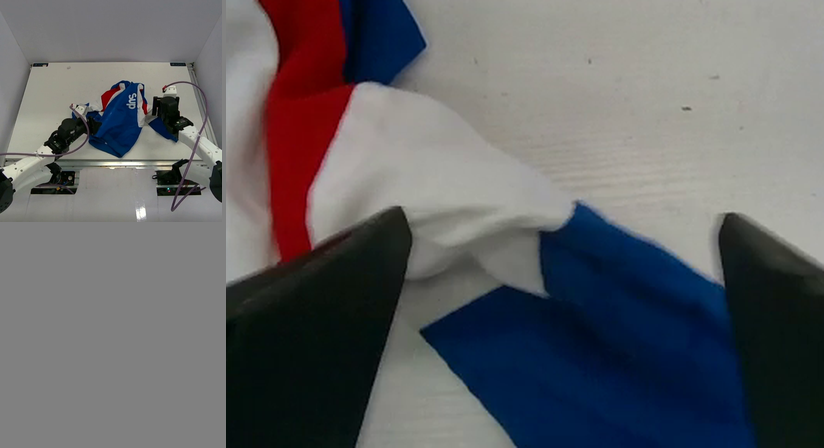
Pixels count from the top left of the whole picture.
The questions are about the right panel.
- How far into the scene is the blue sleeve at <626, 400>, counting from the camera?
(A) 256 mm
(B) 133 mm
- (A) 256 mm
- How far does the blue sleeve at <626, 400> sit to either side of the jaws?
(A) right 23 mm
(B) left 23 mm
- (A) right 23 mm
